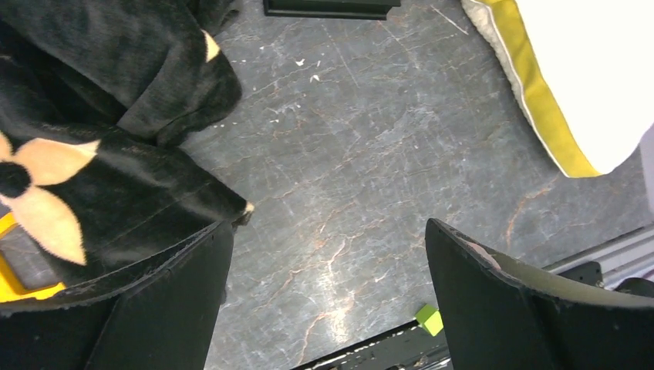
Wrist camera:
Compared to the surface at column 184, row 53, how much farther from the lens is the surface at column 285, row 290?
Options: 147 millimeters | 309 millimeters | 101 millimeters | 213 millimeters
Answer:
101 millimeters
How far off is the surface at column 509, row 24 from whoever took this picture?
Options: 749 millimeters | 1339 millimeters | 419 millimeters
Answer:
419 millimeters
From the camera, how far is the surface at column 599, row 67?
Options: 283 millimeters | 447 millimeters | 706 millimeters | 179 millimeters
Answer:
447 millimeters
